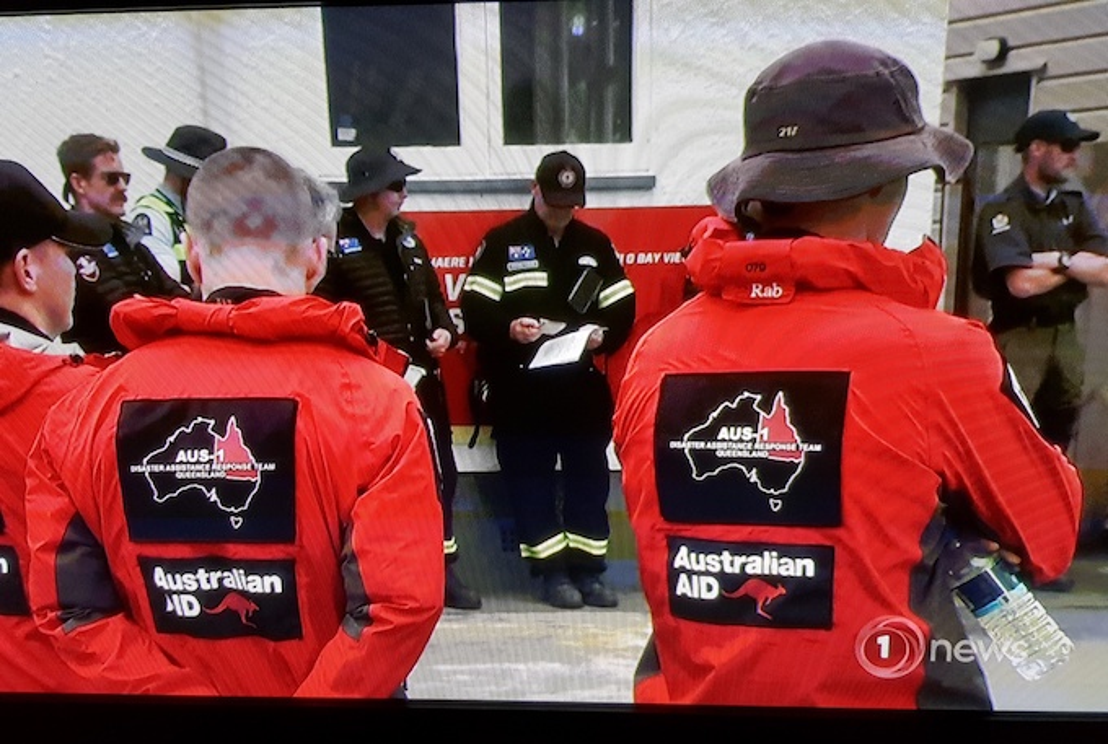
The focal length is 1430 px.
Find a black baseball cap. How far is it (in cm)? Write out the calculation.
Location: (1051, 129)
Endpoints: (1015, 131), (1099, 132)
Size in pixels = √((1099 − 1015)² + (132 − 131)²) = 84 px
Actual size ≈ 27.7 cm
Distance from the camera = focal length × actual size ÷ size in pixels = 1430 × 27.7 ÷ 84 = 471.6 cm
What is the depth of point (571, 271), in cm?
508.4
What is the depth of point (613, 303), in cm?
503.0
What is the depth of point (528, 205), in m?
4.977
